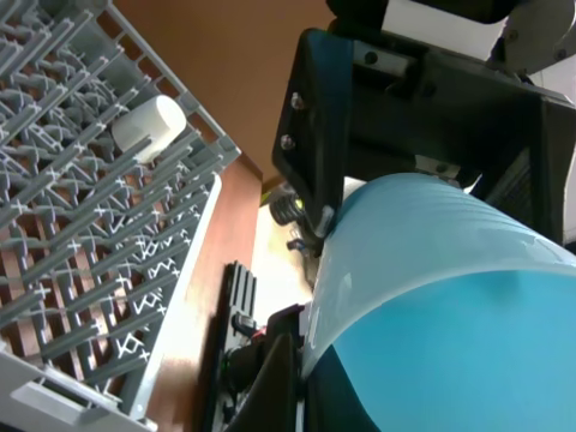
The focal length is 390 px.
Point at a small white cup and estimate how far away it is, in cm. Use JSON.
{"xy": [149, 126], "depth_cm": 53.5}
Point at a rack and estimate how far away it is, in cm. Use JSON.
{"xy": [41, 180], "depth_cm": 41.0}
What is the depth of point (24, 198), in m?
0.41
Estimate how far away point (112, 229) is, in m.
0.49
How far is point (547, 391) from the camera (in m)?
0.10
